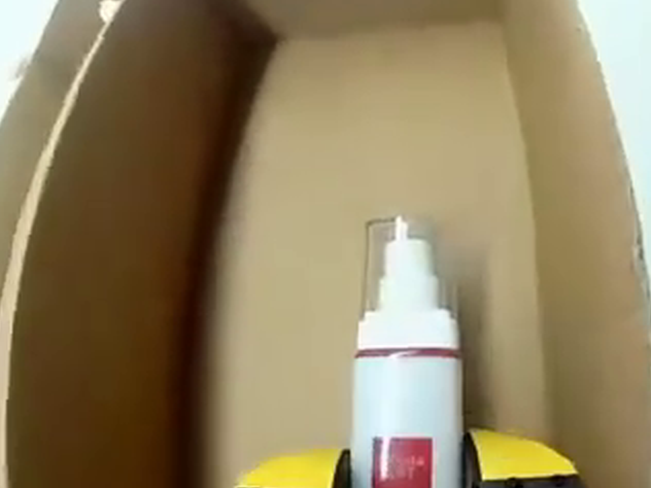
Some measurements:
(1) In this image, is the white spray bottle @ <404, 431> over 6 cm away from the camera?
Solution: Yes
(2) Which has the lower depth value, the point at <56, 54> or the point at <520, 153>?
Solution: The point at <520, 153>
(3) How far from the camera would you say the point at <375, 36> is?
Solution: 21.1 cm
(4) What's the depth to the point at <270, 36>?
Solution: 22.3 cm
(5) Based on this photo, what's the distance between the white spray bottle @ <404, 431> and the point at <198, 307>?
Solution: 11.6 cm
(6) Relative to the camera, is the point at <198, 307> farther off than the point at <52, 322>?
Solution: Yes
